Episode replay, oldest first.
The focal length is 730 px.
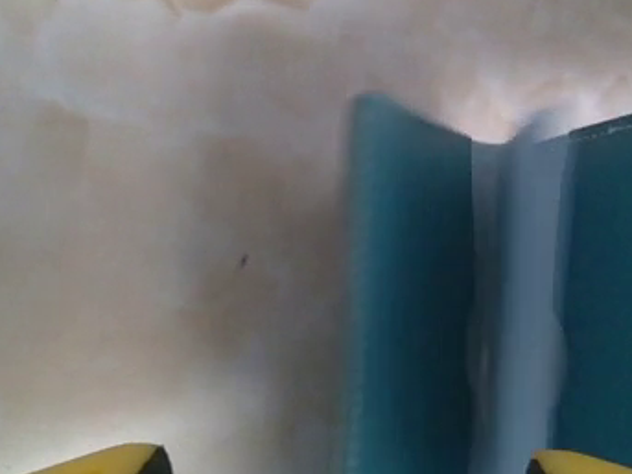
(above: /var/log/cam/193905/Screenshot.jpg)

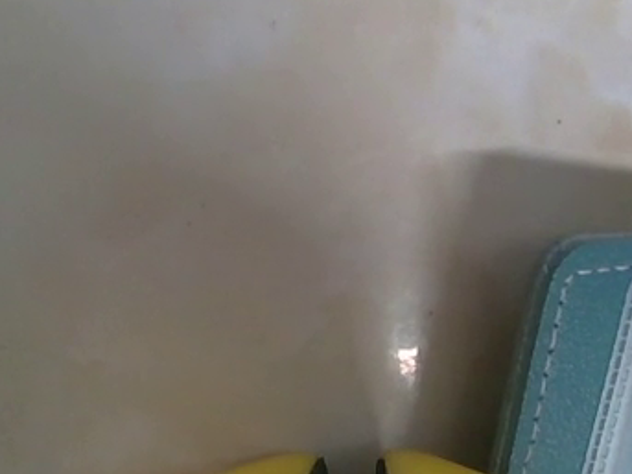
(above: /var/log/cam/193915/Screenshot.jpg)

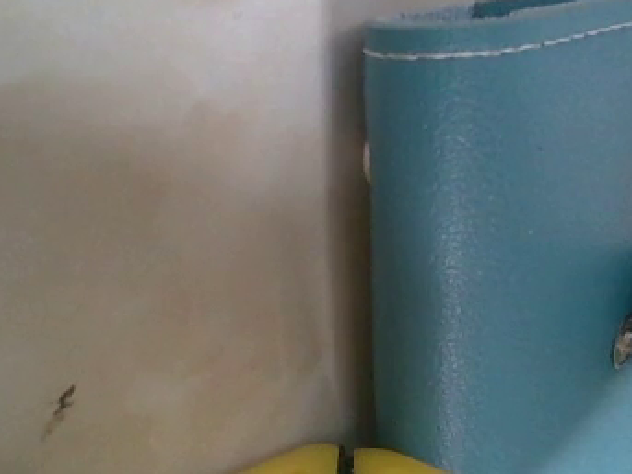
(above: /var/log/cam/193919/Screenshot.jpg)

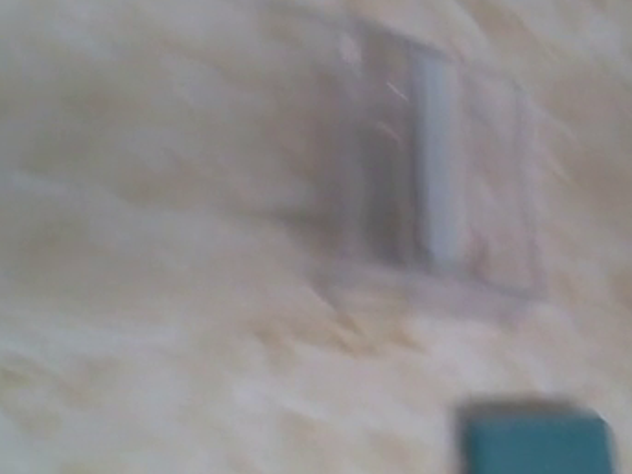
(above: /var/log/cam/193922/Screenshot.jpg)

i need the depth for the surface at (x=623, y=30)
444 millimeters

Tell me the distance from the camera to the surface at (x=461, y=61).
384 millimeters

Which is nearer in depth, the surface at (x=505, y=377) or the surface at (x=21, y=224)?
the surface at (x=21, y=224)

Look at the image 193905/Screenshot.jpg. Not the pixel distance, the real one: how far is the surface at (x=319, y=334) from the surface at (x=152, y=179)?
55 millimeters

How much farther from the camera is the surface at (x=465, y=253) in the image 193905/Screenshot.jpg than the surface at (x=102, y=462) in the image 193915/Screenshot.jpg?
82 millimeters

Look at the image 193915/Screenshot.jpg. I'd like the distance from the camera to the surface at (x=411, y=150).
83 millimeters

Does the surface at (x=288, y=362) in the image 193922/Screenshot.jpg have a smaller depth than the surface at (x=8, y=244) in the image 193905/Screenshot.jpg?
no

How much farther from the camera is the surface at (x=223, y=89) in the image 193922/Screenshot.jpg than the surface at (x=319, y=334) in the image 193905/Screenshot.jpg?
145 millimeters

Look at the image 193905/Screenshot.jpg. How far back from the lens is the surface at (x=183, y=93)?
164 millimeters

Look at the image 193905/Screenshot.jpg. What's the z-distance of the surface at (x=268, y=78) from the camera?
176 millimeters

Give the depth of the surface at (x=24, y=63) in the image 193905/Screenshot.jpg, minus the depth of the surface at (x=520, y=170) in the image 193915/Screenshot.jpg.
58 millimeters

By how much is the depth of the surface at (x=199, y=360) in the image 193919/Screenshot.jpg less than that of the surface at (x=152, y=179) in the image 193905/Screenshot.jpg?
82 millimeters

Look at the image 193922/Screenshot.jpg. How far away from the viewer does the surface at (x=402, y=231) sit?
337 millimeters

